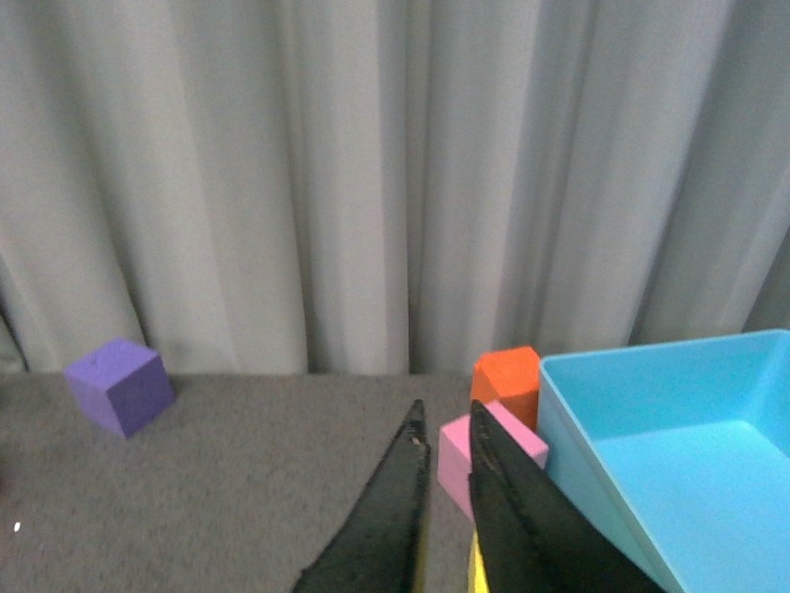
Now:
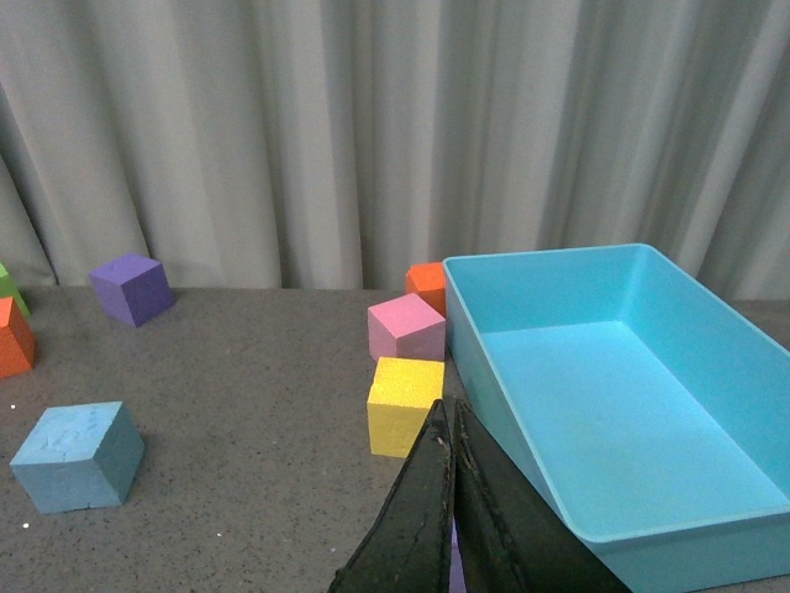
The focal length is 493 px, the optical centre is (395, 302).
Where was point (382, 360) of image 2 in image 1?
hidden
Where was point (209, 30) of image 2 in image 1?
[226, 59]
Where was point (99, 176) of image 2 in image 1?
[78, 244]
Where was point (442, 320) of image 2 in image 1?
[543, 447]
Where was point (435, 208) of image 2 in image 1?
[504, 277]
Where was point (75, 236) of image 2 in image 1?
[48, 317]
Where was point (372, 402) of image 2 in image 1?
out of view
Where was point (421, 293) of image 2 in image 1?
[504, 400]
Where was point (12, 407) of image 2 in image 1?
out of view
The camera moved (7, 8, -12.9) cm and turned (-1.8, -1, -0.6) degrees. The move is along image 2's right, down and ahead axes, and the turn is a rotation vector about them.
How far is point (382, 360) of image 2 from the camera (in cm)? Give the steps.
In image 1: hidden, so can't triangulate
Depth by eye ≈ 43.2 cm
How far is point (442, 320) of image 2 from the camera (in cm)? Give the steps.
In image 1: (543, 447)
Lens distortion: small
With the camera's turn undone = (543, 447) rotated by (1.8, 1, 0.6) degrees = (550, 433)
Parallax in y = 433 − 320 = 113 px
Pixels from centre = 433 − 302 = 131 px
Depth = (focal length × move down − pixels from centre × move ahead) / parallax = (493 × 8 − 131 × (-12.9)) / 113 = (3944 − (-1689.9)) / 113 = 5633.9 / 113 = 49.9 cm
